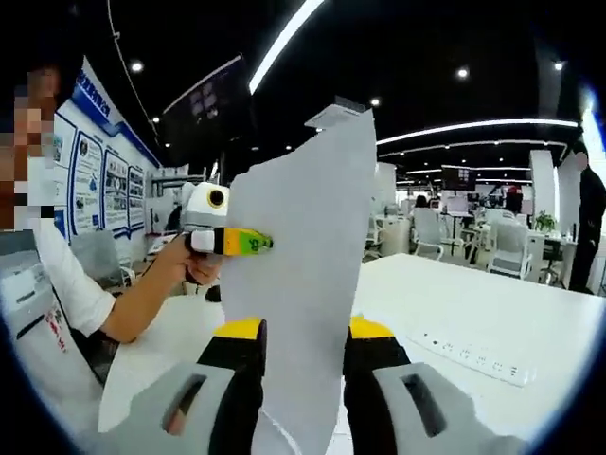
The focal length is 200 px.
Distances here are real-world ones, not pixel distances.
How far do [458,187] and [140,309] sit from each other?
3170 millimetres

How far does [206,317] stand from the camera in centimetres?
41.2

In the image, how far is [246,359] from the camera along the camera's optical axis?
63 millimetres

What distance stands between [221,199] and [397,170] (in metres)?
6.401

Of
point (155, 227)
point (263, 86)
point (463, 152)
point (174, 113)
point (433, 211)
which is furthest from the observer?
point (463, 152)

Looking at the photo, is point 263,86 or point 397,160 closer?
point 263,86

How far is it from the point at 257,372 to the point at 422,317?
0.462m

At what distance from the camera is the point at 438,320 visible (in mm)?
348

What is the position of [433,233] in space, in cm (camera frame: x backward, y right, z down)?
(-177.3, 136.1, 4.0)

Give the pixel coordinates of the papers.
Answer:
(303, 295)

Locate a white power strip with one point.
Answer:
(469, 354)

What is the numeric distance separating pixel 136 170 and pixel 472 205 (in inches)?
229.99

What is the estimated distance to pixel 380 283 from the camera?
60.6cm

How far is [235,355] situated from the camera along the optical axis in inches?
2.57

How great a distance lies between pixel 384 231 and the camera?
3361 mm

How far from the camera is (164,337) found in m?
0.300

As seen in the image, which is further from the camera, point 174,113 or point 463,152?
point 463,152

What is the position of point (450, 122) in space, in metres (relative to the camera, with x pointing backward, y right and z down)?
(-2.896, 3.104, -2.262)

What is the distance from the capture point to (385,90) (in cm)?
242.9
